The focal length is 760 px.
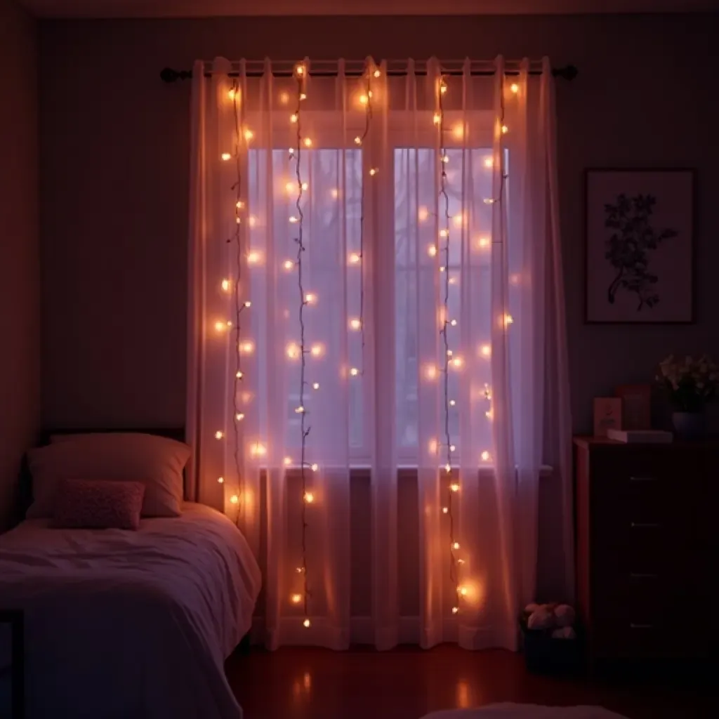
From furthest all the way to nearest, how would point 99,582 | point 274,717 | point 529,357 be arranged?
point 529,357 → point 274,717 → point 99,582

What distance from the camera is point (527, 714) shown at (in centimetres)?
184

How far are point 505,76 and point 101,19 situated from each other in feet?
6.49

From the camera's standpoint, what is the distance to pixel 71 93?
375 cm

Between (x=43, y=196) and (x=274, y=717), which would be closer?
(x=274, y=717)

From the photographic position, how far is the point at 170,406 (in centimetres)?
375

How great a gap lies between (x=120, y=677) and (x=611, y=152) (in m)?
3.10

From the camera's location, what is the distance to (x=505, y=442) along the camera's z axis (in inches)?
140

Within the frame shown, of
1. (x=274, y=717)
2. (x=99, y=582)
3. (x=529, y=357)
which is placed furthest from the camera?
(x=529, y=357)

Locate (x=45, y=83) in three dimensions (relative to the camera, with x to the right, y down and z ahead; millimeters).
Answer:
(-1543, -1357, 3750)

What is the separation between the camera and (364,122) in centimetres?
367

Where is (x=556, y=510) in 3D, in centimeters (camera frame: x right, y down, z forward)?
(95, 73, 370)

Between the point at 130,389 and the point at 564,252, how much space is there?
87.8 inches

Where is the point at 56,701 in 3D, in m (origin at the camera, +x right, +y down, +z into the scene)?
(-0.88, 0.99, 2.22)

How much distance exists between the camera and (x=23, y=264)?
3600mm

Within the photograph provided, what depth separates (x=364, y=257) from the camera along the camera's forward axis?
3619 mm

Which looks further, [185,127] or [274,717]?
[185,127]

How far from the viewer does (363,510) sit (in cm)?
371

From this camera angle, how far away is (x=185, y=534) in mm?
3037

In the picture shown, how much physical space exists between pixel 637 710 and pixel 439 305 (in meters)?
1.88

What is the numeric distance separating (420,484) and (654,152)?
1.97 m

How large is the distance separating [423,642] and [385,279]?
1708 mm
